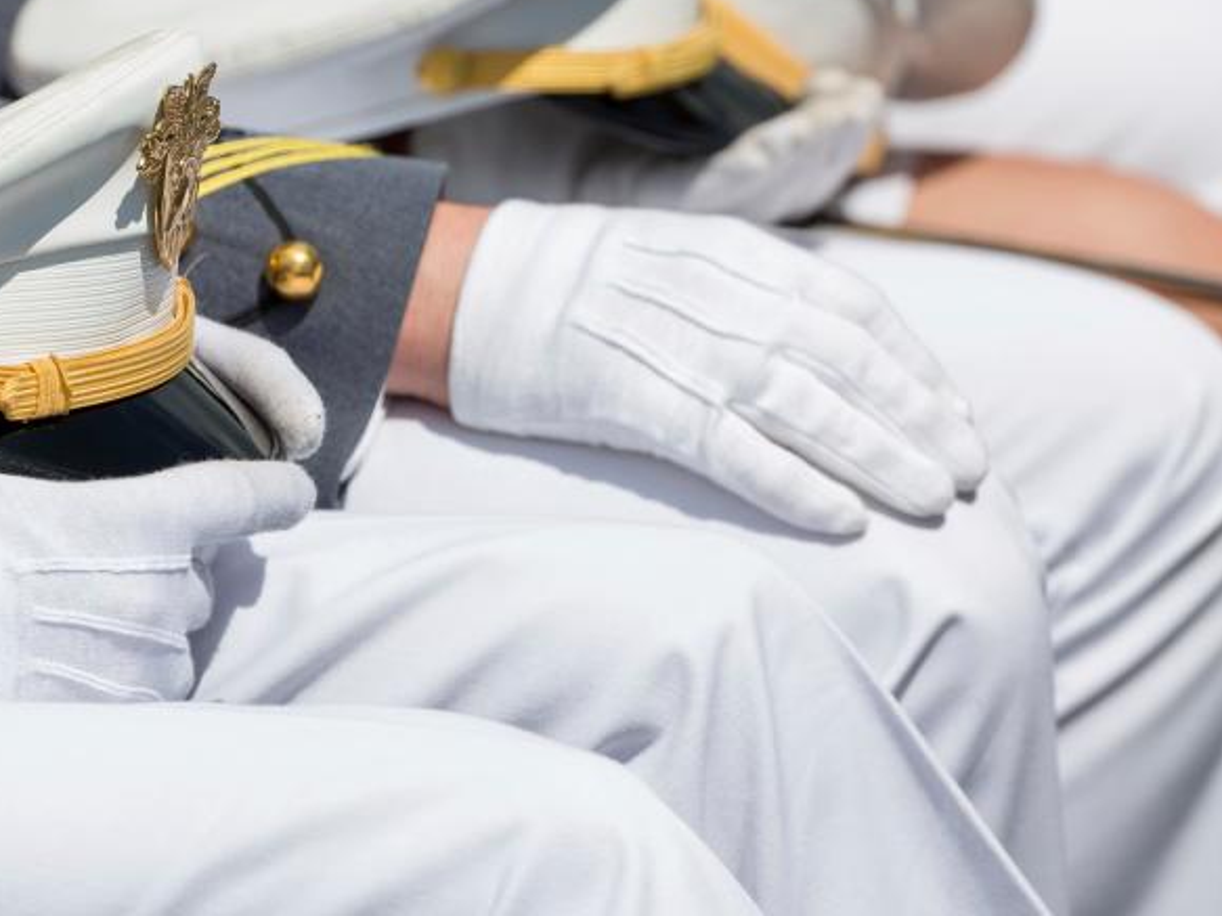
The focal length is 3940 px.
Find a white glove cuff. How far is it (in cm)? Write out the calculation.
Location: (516, 311)
Edge pixels: (478, 426), (550, 208)
Span in the image = sqrt((550 - 478)^2 + (426 - 208)^2) = 230 px
Real span: about 8.3 cm
Distance = focal length * real span / span in the image = 3940 * 8.3 / 230 = 142.2 cm
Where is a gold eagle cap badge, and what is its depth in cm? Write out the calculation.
Location: (179, 160)
Edge pixels: (164, 265), (191, 74)
Span in the image = sqrt((191 - 164)^2 + (265 - 74)^2) = 193 px
Real span: about 6.2 cm
Distance = focal length * real span / span in the image = 3940 * 6.2 / 193 = 126.6 cm
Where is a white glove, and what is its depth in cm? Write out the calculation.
Location: (707, 363)
Edge pixels: (468, 284), (984, 451)
Span in the image = sqrt((984 - 468)^2 + (451 - 284)^2) = 542 px
Real span: about 19.4 cm
Distance = focal length * real span / span in the image = 3940 * 19.4 / 542 = 141.0 cm
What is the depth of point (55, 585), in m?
1.229
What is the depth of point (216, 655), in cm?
133.4
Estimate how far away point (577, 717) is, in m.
1.306
